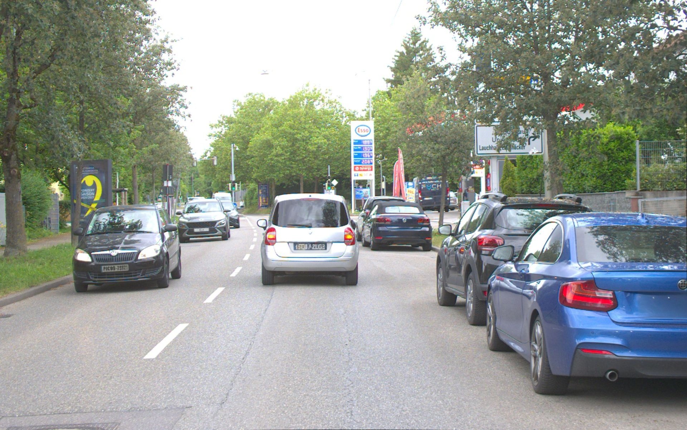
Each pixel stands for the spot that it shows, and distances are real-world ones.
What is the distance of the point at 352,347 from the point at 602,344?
423 centimetres

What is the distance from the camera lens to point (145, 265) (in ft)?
69.2

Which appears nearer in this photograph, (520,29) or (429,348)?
(429,348)

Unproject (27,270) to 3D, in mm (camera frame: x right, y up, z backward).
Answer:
(-6270, -1181, -24531)

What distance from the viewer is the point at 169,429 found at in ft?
27.0

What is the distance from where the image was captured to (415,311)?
16.2 meters

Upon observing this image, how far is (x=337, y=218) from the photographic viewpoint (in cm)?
2004

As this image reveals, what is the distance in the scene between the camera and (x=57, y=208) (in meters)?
44.9

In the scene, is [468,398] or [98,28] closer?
[468,398]

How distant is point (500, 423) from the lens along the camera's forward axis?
831 centimetres

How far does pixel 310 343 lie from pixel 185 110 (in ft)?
112

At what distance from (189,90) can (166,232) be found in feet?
83.8

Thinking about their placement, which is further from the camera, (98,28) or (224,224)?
(224,224)

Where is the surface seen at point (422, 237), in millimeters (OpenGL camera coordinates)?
(2288, -738, -34548)

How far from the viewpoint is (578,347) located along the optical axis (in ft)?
28.6

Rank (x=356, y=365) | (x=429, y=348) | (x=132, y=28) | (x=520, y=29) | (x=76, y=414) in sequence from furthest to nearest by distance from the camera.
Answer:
1. (x=132, y=28)
2. (x=520, y=29)
3. (x=429, y=348)
4. (x=356, y=365)
5. (x=76, y=414)

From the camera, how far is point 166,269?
70.5ft

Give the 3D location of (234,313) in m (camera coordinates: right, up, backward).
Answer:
(-1.40, -1.33, -16.11)

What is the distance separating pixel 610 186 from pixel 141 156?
50.9 ft

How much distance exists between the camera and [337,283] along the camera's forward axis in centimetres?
2117

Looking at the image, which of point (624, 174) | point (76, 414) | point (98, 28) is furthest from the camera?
point (624, 174)

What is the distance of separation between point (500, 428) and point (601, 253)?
5.79 feet

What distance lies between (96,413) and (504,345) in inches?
178
